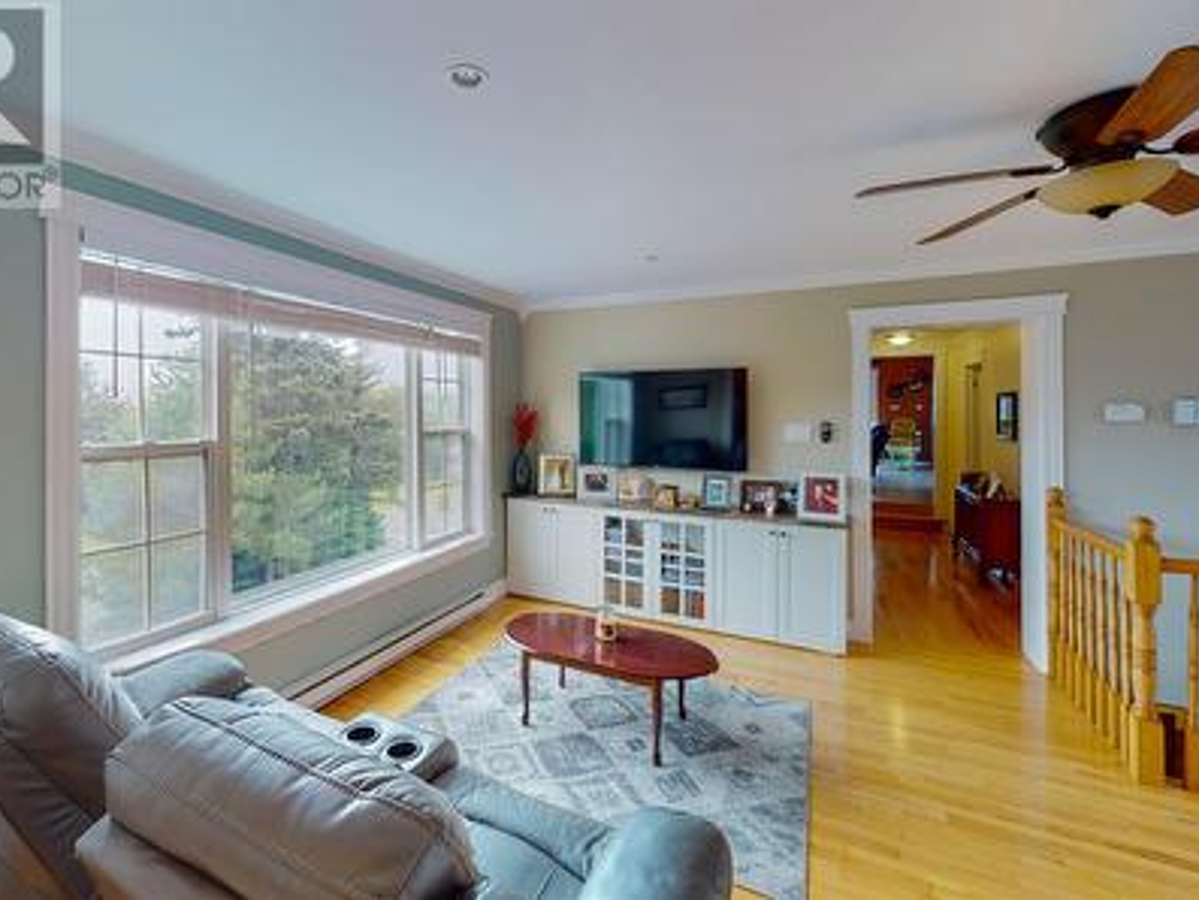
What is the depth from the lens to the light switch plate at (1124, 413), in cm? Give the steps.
Edge pixels: (1102, 411), (1147, 412)
True size across the view ≈ 23.7 cm
Apparent size = sqrt((1147 - 1102)^2 + (412 - 411)^2) = 45 px
Focal length ≈ 600 px
Depth = focal length * true size / apparent size = 600 * 23.7 / 45 = 316.0 cm
